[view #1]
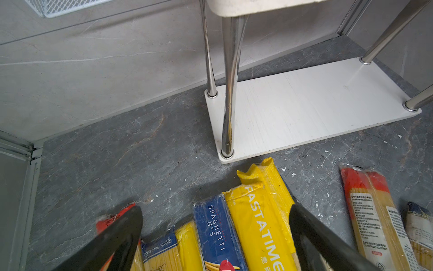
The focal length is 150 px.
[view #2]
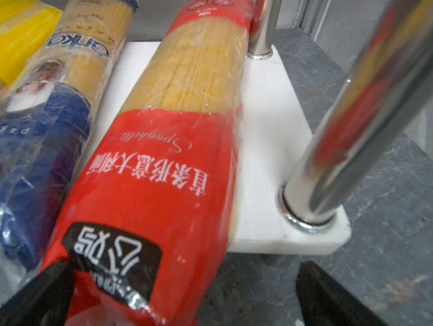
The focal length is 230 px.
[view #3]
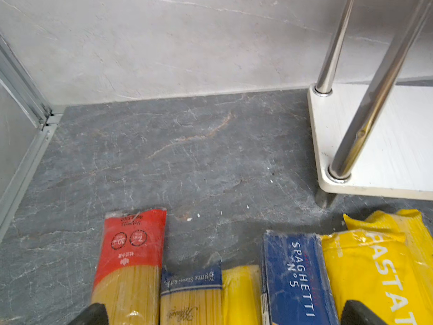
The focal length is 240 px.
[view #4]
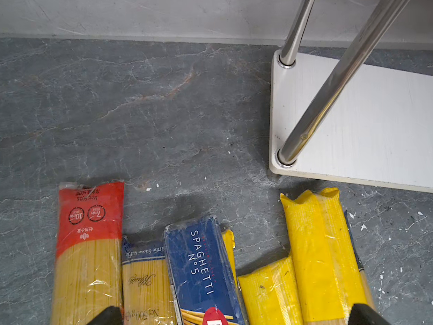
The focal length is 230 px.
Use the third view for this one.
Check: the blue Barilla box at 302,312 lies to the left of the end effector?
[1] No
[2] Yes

[1]

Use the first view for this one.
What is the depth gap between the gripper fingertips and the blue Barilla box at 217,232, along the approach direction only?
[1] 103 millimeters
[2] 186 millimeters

[1]

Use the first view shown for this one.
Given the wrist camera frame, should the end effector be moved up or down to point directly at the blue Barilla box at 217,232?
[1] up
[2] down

[2]

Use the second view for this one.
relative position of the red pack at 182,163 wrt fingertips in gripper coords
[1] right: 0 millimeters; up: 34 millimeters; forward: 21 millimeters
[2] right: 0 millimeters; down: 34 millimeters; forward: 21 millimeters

[1]

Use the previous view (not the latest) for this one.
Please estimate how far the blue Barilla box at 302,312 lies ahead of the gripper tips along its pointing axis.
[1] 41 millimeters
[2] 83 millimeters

[2]

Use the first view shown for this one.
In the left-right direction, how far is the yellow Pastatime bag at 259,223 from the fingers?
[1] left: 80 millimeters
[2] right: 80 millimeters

[2]

